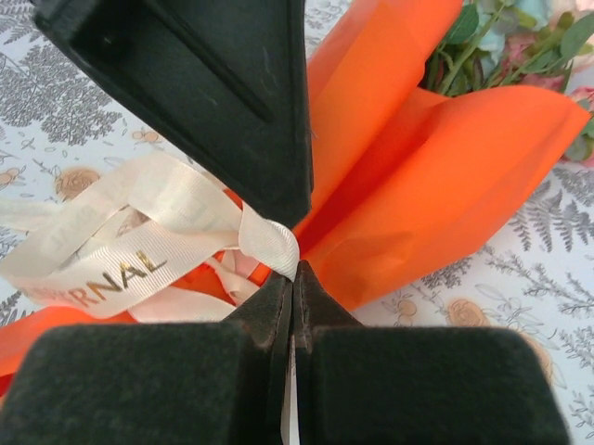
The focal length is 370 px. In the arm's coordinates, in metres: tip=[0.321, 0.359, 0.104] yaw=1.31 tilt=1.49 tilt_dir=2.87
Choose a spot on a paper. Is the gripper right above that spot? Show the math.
Paper: at (445, 185)
Where the gripper would land: (294, 267)
Gap right in the image ≈ 0.088 m
Gap up in the image ≈ 0.067 m
Image right, in the arm's axes = (cos(yaw), sin(yaw)) = (cos(1.31), sin(1.31)) = (0.258, 0.966)
Image up, in the arm's axes = (-sin(yaw), cos(yaw)) = (-0.966, 0.258)
Move = gap right · image right + gap up · image up = 0.088 · (0.258, 0.966) + 0.067 · (-0.966, 0.258) = (-0.042, 0.102) m
New position = tip + move = (0.321, 0.359) + (-0.042, 0.102) = (0.279, 0.461) m
Length of the move = √((-0.042)² + 0.102²) = 0.110 m
Lined up (within 0.02 m)? 0.110 ≥ 0.02, so no
